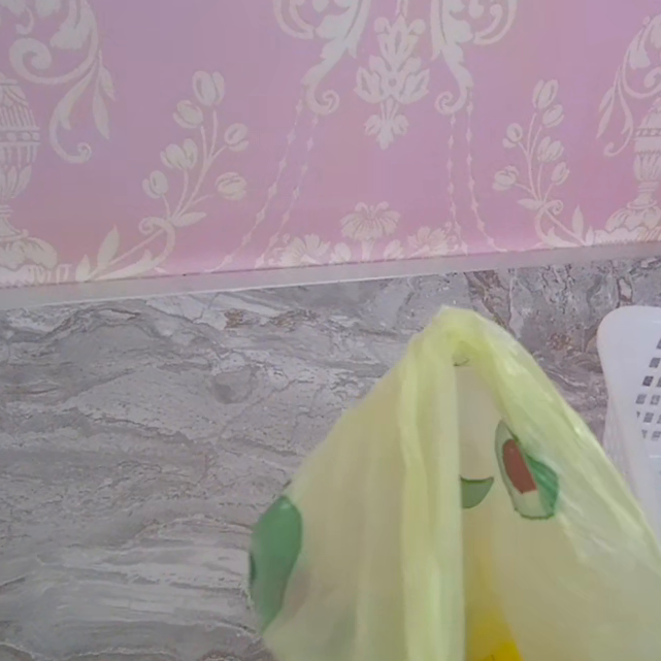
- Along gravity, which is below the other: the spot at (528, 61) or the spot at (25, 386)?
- The spot at (25, 386)
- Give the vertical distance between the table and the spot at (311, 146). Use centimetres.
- 9.4 cm
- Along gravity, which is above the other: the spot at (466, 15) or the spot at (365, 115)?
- The spot at (466, 15)
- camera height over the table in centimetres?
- 37.9 cm
